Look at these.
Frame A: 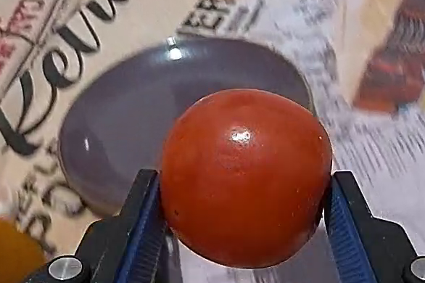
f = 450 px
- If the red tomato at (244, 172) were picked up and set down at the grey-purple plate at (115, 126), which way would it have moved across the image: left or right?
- left
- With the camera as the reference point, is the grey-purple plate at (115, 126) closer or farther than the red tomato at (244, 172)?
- farther
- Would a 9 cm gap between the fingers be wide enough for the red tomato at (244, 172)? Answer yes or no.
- yes
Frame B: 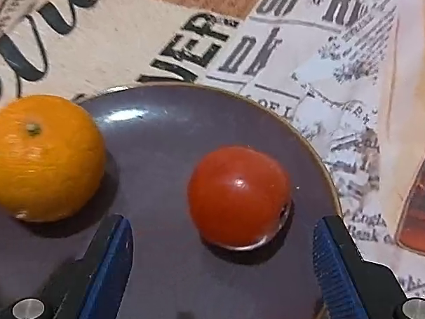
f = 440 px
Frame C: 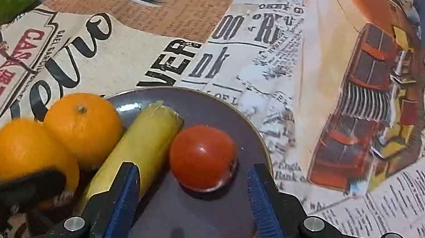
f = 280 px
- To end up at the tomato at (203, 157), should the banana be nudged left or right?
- right
